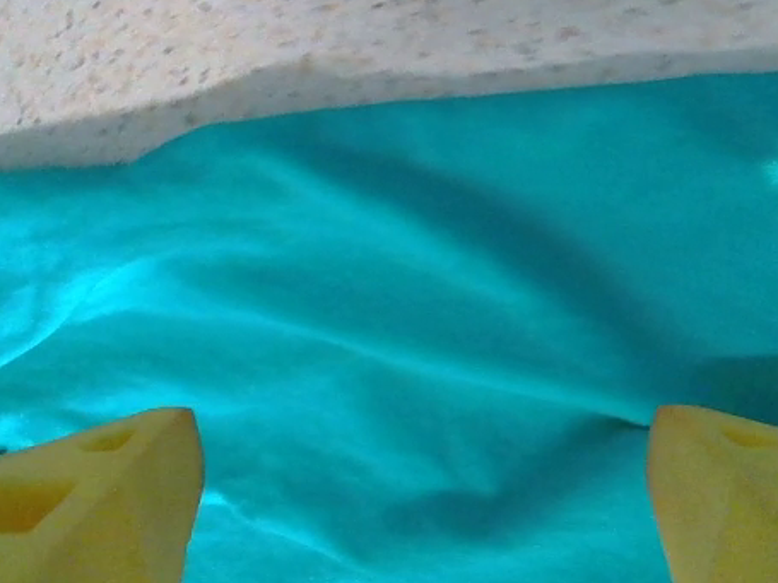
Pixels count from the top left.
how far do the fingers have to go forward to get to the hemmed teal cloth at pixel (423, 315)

2.9in

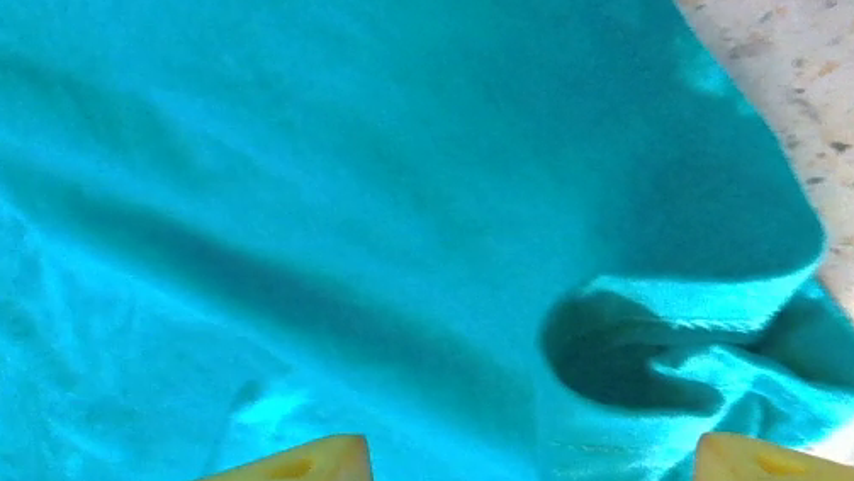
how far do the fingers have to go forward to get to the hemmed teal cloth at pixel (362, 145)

3.2in

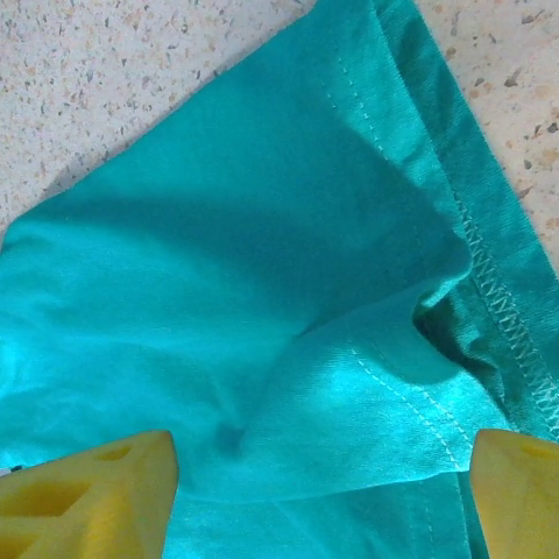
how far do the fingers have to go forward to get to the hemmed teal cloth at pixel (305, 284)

1.8in

